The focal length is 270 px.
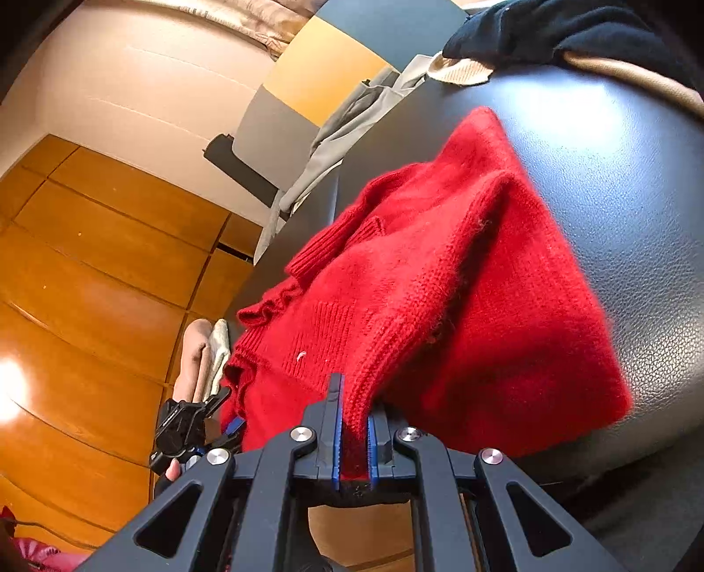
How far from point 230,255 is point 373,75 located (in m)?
1.184

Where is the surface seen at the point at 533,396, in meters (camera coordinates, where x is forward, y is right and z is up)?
(0.104, 0.089, -0.044)

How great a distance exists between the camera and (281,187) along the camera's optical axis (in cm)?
116.3

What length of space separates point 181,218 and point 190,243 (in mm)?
185

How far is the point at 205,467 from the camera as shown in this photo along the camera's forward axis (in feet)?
0.200

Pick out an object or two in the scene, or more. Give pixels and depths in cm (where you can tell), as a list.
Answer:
- fluffy red knitted sweater (461, 272): 11.8 cm
- black garment (550, 26)

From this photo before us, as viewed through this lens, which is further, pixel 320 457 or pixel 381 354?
pixel 381 354

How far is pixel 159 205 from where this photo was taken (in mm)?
1200

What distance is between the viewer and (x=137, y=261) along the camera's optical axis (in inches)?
40.53

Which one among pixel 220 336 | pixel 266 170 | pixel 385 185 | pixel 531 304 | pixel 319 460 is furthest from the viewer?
pixel 266 170

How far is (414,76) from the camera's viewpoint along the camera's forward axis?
526mm

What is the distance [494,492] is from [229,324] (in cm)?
88.6

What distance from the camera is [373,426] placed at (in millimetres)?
90

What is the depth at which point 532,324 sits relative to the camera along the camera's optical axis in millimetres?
99

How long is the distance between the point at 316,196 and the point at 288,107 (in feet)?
2.083

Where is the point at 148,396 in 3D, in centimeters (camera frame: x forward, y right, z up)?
(87.5, -86.7, -39.2)

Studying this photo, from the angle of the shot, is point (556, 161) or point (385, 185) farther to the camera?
point (385, 185)

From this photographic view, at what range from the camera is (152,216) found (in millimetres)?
1149
